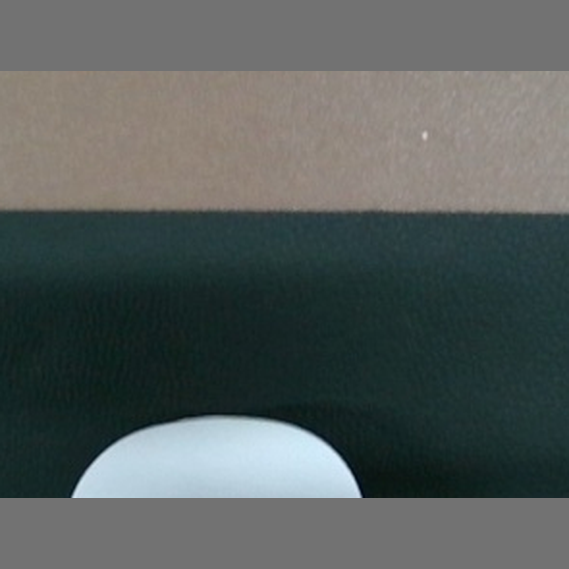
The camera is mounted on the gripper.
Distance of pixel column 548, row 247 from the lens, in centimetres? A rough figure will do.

Roughly 16 centimeters.

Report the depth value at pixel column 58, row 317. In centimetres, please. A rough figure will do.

Roughly 16 centimeters.

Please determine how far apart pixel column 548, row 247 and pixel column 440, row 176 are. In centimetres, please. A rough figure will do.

Roughly 3 centimeters.

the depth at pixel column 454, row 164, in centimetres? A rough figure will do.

Roughly 16 centimeters.

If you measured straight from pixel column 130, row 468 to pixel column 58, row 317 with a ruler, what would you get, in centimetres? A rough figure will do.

Roughly 4 centimeters.

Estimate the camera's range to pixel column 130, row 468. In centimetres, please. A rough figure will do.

Roughly 14 centimeters.

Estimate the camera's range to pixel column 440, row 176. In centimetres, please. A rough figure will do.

Roughly 16 centimeters.

